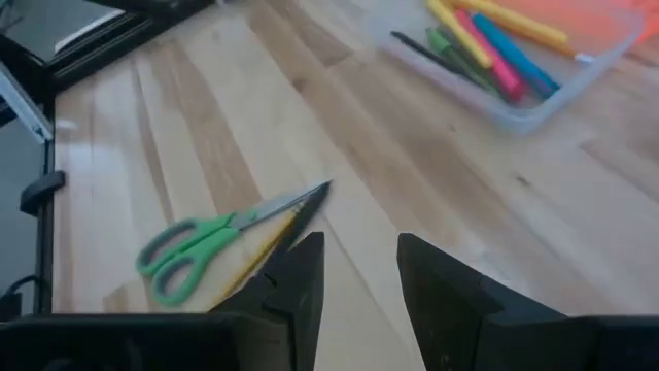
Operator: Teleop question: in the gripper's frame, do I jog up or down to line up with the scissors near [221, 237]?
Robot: Down
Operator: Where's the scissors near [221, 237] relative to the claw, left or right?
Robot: Left
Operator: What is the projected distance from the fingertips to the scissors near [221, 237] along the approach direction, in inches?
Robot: 6.7 in
